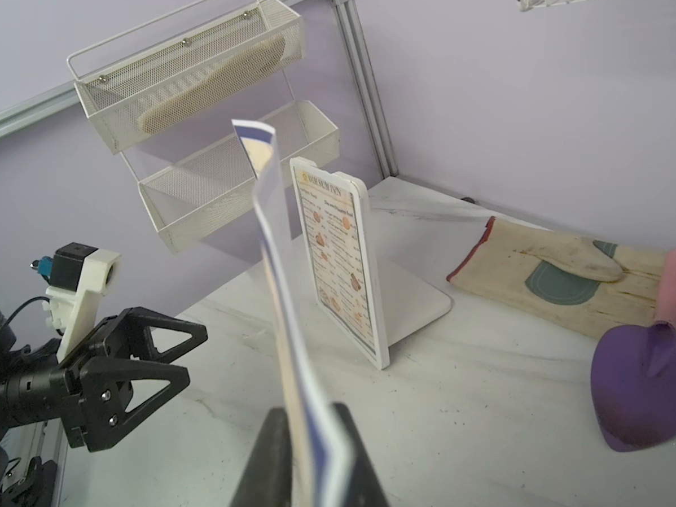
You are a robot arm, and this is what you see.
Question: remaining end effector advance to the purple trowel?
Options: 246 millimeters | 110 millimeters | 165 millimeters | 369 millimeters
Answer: 165 millimeters

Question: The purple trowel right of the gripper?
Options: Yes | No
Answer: Yes

